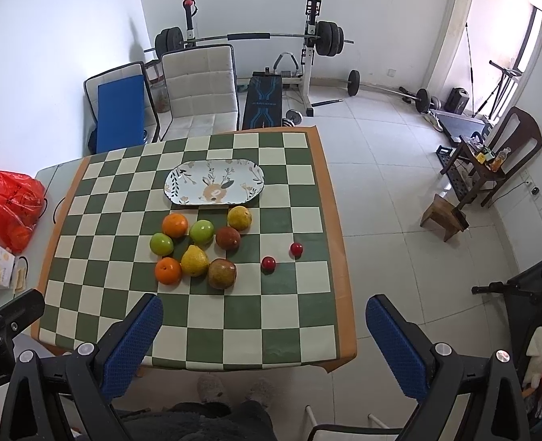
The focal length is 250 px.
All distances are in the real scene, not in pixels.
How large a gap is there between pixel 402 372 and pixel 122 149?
0.963 meters

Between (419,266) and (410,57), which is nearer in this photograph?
(419,266)

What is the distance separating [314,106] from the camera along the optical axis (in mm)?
2128

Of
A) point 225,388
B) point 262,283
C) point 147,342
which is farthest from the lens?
point 225,388

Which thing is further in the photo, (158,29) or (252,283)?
(158,29)

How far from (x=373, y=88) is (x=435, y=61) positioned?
34.40 inches

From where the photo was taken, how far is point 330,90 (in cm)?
232.9

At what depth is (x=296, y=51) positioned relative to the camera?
197.7 cm

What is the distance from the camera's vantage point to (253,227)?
607 millimetres

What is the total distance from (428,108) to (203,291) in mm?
2858

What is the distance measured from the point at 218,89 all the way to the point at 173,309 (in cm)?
118.1

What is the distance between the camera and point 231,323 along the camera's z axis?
1.590 ft

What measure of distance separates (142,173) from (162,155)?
0.302ft

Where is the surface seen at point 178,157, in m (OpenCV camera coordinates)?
(-0.293, -0.202, 0.732)

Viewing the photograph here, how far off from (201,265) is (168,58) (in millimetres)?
1170

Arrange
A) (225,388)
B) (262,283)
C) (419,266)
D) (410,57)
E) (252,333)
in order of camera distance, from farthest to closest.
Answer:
(410,57), (419,266), (225,388), (262,283), (252,333)

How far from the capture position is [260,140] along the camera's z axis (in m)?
0.771

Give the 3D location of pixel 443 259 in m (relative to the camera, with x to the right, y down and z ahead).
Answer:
(1.155, 0.251, 1.348)

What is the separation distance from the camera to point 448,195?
1.638 meters

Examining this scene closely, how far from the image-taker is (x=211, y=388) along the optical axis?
0.909 meters

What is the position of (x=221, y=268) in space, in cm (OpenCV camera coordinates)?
(-9.9, 9.7, 48.9)

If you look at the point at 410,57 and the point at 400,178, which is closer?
the point at 400,178

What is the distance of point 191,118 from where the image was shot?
1317 millimetres
